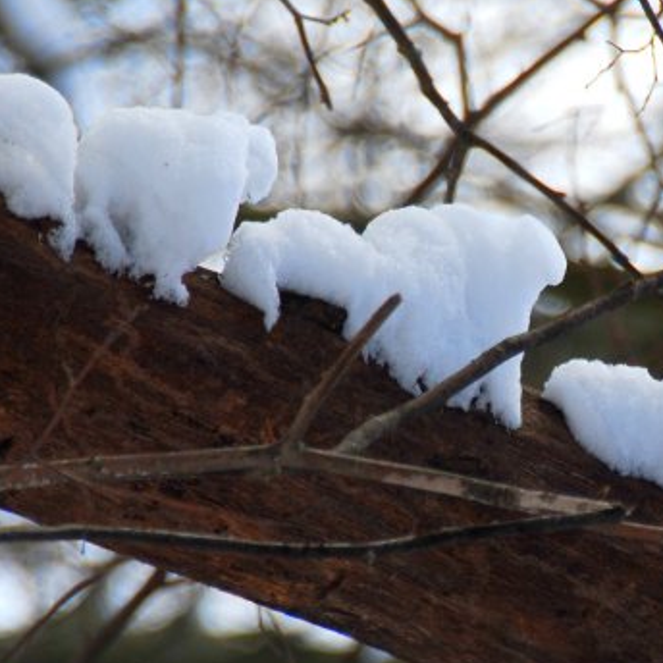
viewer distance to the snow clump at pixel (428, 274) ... 85.8 cm
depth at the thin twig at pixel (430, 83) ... 113.0 cm
